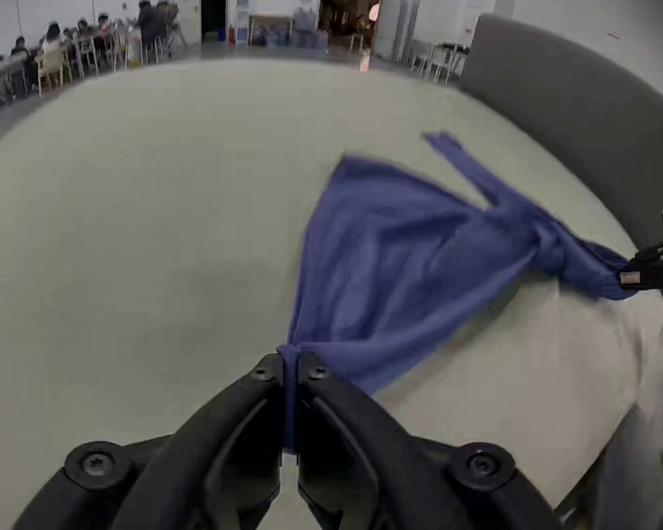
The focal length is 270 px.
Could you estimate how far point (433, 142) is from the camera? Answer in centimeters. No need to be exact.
53 cm.
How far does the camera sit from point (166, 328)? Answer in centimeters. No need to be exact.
20 cm.
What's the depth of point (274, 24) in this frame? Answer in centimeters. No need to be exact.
410 cm.
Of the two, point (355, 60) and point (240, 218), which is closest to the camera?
Point (240, 218).
